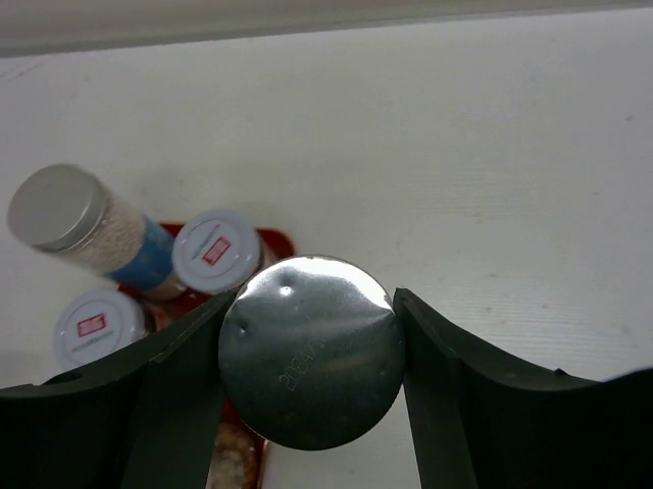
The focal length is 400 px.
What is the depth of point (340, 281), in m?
0.124
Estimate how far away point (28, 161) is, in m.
0.467
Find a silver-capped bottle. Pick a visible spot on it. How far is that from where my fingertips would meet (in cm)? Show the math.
Where the fingertips would meet: pixel (314, 300), depth ≈ 14.9 cm
Silver-capped bottle: pixel (306, 351), depth ≈ 11.6 cm
Ahead = object depth − fingertip depth = 11.6 − 14.9 = -3.3 cm
Right of the fingertips ≈ -0.1 cm
Down from the fingertips ≈ 1.1 cm
Total distance = √(ahead² + right² + down²) = √((-3.3)² + (-0.1)² + 1.1²) = 3.5 cm
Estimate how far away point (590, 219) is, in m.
0.350
